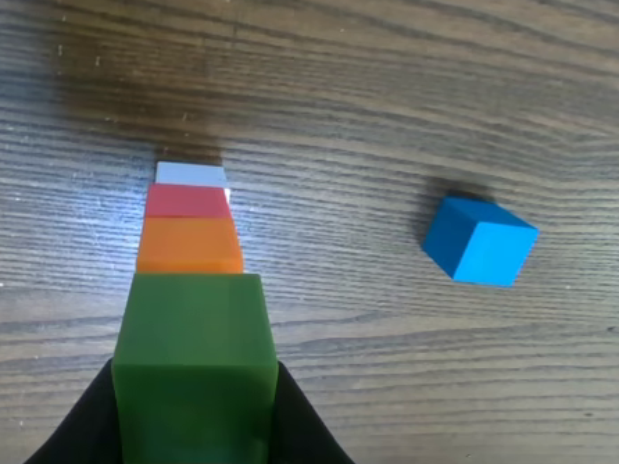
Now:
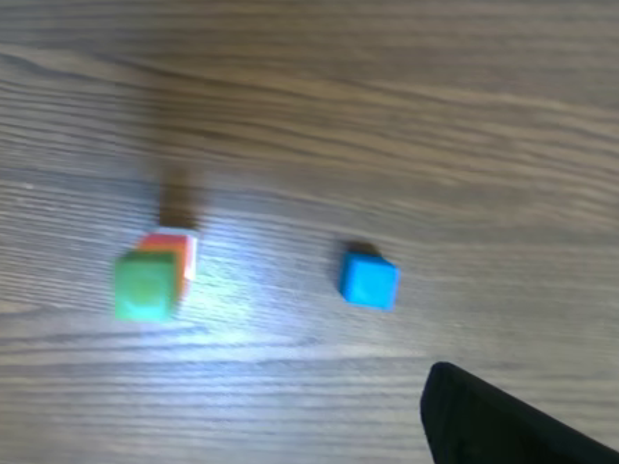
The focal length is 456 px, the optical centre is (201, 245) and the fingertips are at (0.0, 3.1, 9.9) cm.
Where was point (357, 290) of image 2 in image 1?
[474, 261]
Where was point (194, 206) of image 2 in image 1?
[217, 126]
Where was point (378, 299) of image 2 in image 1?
[504, 269]
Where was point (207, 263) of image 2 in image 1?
[235, 215]
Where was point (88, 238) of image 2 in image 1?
[37, 181]
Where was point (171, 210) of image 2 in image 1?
[176, 133]
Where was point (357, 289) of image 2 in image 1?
[474, 260]
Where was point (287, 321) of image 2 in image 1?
[344, 291]
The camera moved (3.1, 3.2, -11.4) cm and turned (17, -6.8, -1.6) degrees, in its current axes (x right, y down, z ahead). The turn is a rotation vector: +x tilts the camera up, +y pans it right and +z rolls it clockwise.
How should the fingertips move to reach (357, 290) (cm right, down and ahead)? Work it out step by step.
Same point in image 1: (474, 261)
Lens distortion: small
With the camera's turn undone = (474, 261) rotated by (-17, 6.8, 1.6) degrees = (572, 420)
Disparity in x = 572 − 357 = 215 px
Pixels from centre = 572 − 201 = 371 px
Depth = (focal length × move right − pixels from centre × move ahead) ÷ disparity = (456 × 3.1 − 371 × (-11.4)) ÷ 215 = (1413.6 − (-4229.4)) ÷ 215 = 5643 ÷ 215 = 26.2 cm
Right of the camera = (x − centre x) × depth ÷ focal length = (357 − 201) × 26.2 ÷ 456 = 9.0 cm
Down from the camera = (y − centre y) × depth ÷ focal length = (290 − 245) × 26.2 ÷ 456 = 2.6 cm
Offset = (right, down, depth) − fingertips = (9.0, 2.6, 26.2) − (0.0, 3.1, 9.9) = (9.0, -0.5, 16.3) cm
Between the fingers? no
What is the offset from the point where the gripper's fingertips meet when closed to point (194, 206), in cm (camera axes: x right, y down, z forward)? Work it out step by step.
Same point in image 1: (217, 126)
Lens distortion: small
With the camera's turn undone = (217, 126) rotated by (-17, 6.8, 1.6) degrees = (272, 265)
Disparity in x = 272 − 194 = 78 px
Pixels from centre = 272 − 201 = 71 px
Depth = (focal length × move right − pixels from centre × move ahead) ÷ disparity = (456 × 3.1 − 71 × (-11.4)) ÷ 78 = (1413.6 − (-809.4)) ÷ 78 = 2223 ÷ 78 = 28.5 cm
Right of the camera = (x − centre x) × depth ÷ focal length = (194 − 201) × 28.5 ÷ 456 = -0.4 cm
Down from the camera = (y − centre y) × depth ÷ focal length = (206 − 245) × 28.5 ÷ 456 = -2.4 cm
Offset = (right, down, depth) − fingertips = (-0.4, -2.4, 28.5) − (0.0, 3.1, 9.9) = (-0.4, -5.5, 18.6) cm
Between the fingers? no
